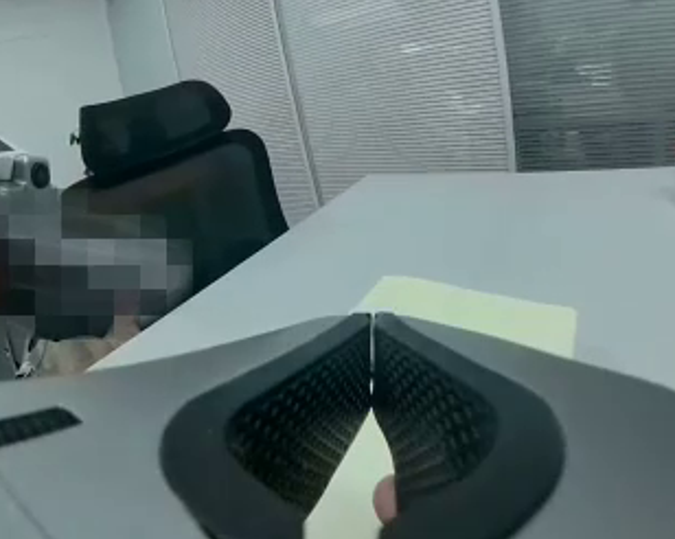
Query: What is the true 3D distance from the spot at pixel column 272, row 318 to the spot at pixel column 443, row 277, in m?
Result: Around 0.268 m.
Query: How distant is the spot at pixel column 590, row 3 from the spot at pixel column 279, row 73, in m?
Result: Approximately 1.505 m.
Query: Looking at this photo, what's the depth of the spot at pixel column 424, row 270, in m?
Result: 0.542 m, roughly.
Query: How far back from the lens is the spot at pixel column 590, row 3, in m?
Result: Depth: 0.688 m.
